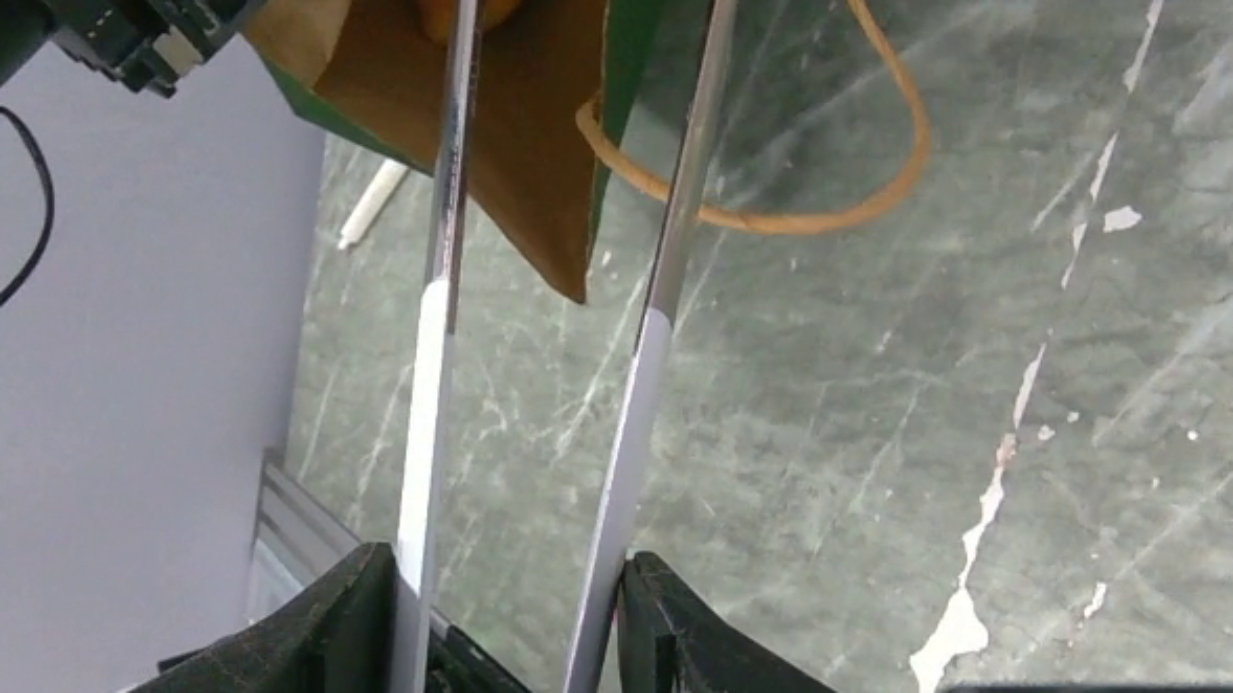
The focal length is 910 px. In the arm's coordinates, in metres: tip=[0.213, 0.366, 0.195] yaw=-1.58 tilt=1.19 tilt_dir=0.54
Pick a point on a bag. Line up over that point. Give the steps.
Bag: pixel (359, 63)
Where the gripper would land: (1031, 539)
Error right in the image: about -0.101 m
Error up in the image: about 0.131 m
Image right, in the arm's axes = (cos(yaw), sin(yaw)) = (cos(-1.58), sin(-1.58)) = (-0.009, -1.000)
Image up, in the arm's axes = (-sin(yaw), cos(yaw)) = (1.000, -0.009)
Move = error right * image right + error up * image up = -0.101 * (-0.009, -1.000) + 0.131 * (1.000, -0.009) = (0.132, 0.100) m
Goal = tip + move = (0.213, 0.366) + (0.132, 0.100) = (0.345, 0.466) m
Distance to move = sqrt(0.132^2 + 0.100^2) = 0.166 m
Lined up already (within 0.02 m)? 0.166 >= 0.02, so no
